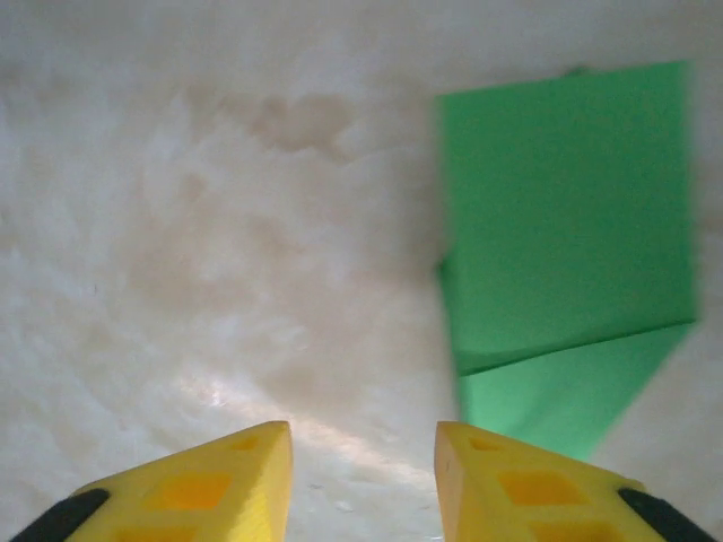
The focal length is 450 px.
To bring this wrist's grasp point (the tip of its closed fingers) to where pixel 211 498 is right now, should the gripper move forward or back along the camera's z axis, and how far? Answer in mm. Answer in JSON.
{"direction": "back", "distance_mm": 23}

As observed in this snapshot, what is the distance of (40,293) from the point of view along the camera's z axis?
21.4 cm

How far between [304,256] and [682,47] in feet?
0.558

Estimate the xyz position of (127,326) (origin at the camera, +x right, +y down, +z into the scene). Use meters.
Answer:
(-0.110, 0.024, 0.208)

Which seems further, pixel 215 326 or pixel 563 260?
pixel 215 326

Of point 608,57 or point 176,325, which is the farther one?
point 176,325

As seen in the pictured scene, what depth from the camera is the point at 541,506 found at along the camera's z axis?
6.0cm

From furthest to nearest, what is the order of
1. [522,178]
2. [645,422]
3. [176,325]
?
1. [176,325]
2. [645,422]
3. [522,178]

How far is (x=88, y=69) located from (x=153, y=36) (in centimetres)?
3.5

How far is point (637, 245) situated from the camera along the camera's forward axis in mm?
164

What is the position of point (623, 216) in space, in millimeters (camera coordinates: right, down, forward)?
(96, -22, 162)

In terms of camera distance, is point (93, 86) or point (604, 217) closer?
point (604, 217)

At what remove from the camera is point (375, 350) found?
7.54 inches

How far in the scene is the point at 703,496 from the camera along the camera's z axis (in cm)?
17.5

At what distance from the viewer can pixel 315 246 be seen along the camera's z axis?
0.193m

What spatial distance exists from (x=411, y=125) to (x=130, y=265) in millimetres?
143

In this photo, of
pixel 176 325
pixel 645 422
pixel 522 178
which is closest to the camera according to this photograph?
pixel 522 178

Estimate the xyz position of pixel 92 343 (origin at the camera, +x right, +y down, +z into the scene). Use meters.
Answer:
(-0.129, 0.032, 0.211)

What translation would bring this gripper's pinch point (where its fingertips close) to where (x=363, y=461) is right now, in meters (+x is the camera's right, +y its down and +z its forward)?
(0.000, 0.046, 0.101)

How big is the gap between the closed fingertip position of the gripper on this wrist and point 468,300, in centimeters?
8.2

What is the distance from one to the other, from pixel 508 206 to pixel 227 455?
0.124 metres

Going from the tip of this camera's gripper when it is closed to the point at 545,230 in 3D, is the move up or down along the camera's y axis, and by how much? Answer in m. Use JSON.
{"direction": "up", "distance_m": 0.051}

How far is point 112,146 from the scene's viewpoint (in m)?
0.205

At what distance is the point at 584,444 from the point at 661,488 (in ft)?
0.118

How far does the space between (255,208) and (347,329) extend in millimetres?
67

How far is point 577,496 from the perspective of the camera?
0.064 meters

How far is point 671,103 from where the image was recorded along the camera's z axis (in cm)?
16.1
